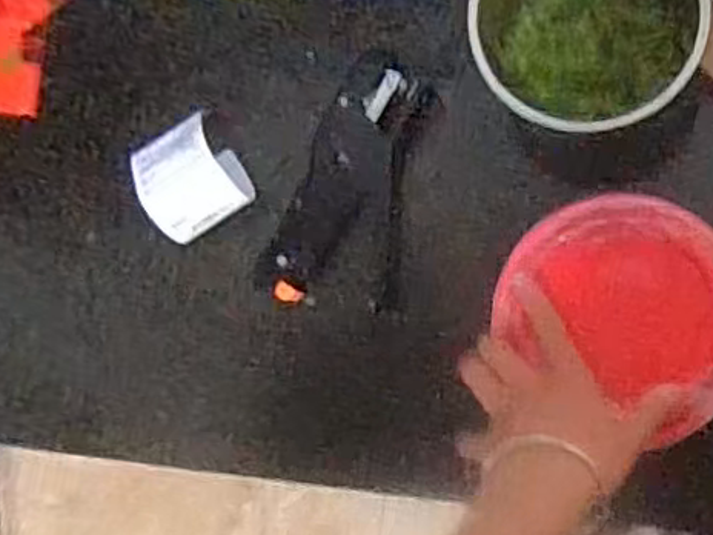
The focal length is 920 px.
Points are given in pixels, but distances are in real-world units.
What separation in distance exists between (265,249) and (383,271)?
8.1 centimetres

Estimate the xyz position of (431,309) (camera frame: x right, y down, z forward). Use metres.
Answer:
(0.055, 0.030, 0.643)

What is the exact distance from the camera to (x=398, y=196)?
2.107 ft

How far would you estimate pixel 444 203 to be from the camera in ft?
2.111

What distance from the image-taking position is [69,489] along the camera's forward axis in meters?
1.540

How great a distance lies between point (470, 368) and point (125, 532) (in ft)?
3.762

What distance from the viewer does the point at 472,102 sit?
63.8 centimetres

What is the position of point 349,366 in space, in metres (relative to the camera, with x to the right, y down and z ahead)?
(0.000, 0.069, 0.646)

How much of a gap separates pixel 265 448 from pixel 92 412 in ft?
0.404

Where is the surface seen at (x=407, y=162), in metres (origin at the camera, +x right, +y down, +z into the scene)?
(0.040, -0.071, 0.641)

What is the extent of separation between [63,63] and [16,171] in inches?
3.32

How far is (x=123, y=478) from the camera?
1.521 m

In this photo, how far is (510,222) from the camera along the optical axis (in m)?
0.643

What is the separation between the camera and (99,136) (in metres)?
0.726

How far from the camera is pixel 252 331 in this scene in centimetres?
66.3

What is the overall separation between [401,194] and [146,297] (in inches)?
7.64

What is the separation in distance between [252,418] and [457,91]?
0.859 feet

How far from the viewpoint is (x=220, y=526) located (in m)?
1.477
